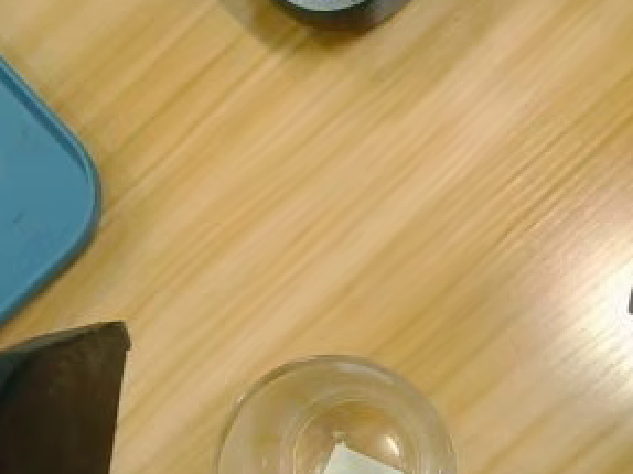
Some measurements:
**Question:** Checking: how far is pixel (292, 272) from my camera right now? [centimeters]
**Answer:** 27.8

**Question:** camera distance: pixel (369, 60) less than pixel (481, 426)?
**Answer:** No

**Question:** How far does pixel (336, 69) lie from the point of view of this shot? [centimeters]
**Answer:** 29.9

